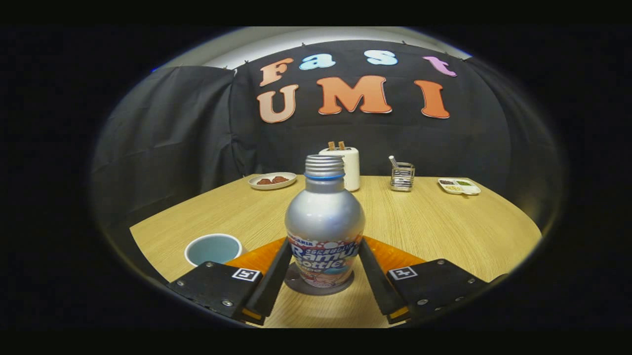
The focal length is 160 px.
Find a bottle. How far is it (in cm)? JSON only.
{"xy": [326, 213], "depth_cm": 10.8}
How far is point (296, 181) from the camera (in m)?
0.747
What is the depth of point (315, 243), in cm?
10.8
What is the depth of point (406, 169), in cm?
49.3
